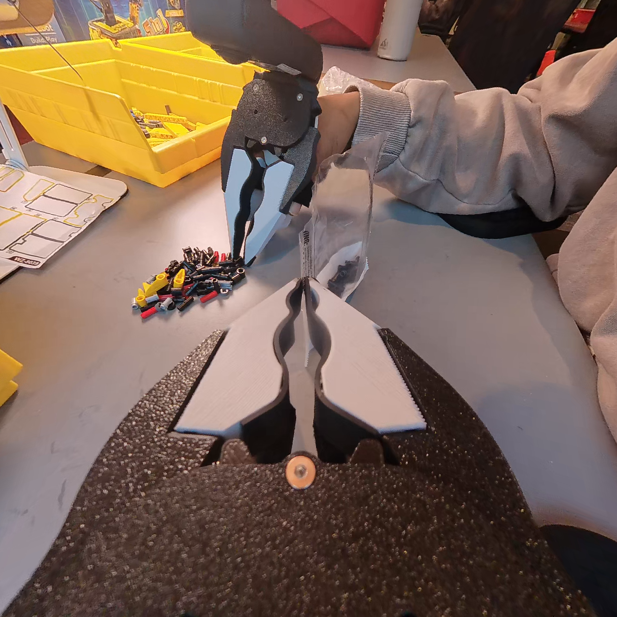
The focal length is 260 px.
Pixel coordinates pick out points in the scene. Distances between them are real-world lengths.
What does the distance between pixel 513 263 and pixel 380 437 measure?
33.2cm

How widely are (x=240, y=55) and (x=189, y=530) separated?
235 millimetres

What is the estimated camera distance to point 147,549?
0.042 meters

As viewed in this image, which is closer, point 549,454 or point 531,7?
point 549,454

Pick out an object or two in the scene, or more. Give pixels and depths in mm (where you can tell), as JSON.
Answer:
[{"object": "yellow bin", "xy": [100, 110], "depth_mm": 295}, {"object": "clear bag", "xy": [340, 227]}, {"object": "grey counter", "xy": [467, 317], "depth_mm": 243}, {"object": "printed sheet", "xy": [43, 213], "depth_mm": 283}]

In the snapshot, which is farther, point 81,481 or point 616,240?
point 616,240

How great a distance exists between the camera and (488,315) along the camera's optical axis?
9.70 inches

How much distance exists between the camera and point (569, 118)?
0.260 metres

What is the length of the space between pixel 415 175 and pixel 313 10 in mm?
845

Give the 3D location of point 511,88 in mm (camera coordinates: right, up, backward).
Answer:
(639, 691, -814)

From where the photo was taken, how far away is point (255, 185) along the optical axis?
0.259 metres

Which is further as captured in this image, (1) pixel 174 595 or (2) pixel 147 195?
(2) pixel 147 195

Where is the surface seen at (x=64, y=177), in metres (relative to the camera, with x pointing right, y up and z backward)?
(-0.326, 0.174, -0.345)

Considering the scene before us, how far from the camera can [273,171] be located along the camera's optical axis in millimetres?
232

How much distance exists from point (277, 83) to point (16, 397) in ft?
1.001

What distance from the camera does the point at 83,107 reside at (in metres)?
0.302

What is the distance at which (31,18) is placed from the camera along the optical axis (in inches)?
9.61

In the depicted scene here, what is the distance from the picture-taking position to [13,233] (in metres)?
0.259
